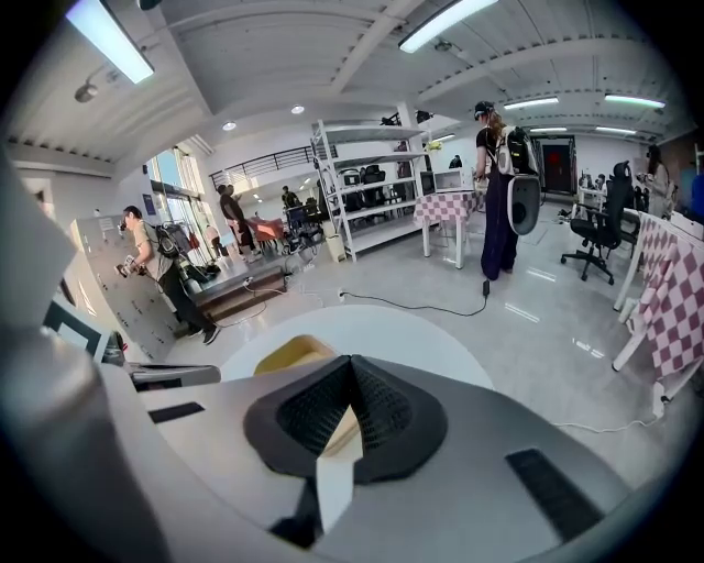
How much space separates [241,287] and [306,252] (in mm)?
1105

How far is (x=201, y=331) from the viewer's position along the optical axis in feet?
5.155

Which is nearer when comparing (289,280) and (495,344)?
(495,344)

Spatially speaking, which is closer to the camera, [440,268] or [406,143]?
[440,268]

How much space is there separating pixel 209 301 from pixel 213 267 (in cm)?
159.1

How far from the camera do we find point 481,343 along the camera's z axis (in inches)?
31.58

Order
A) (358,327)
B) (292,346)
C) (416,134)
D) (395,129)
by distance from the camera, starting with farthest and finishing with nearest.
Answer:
(416,134)
(395,129)
(358,327)
(292,346)

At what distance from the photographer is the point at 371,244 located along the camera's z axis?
2403 mm

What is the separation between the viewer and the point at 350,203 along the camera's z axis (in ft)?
10.470

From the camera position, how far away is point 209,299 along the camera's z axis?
1.912 metres

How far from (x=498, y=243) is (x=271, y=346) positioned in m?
1.718

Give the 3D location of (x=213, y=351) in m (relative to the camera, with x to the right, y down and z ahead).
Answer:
(-1.338, 0.698, 1.242)

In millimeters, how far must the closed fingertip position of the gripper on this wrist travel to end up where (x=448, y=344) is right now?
198

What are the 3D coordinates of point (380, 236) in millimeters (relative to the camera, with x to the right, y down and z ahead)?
(412, -645, 2490)

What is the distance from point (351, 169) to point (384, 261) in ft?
4.426

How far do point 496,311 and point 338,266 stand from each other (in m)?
1.908

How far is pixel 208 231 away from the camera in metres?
4.337

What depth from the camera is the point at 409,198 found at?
3437mm

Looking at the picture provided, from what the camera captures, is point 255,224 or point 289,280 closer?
point 289,280

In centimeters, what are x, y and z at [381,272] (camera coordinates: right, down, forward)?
(32.4, -7.7, 190.5)

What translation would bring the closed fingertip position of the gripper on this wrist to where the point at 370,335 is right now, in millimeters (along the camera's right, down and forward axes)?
(38, 53, 189)

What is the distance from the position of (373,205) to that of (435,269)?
1.899 meters

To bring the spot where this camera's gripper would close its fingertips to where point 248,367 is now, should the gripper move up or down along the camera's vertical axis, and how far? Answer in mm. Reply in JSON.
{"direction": "down", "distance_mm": 131}

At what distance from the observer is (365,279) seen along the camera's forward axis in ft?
5.989

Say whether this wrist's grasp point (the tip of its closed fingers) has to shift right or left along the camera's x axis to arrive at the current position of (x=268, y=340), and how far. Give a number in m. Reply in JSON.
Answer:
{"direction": "left", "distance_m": 0.188}

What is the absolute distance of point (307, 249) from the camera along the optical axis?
2592 millimetres

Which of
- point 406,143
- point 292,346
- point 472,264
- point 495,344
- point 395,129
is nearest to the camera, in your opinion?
point 292,346
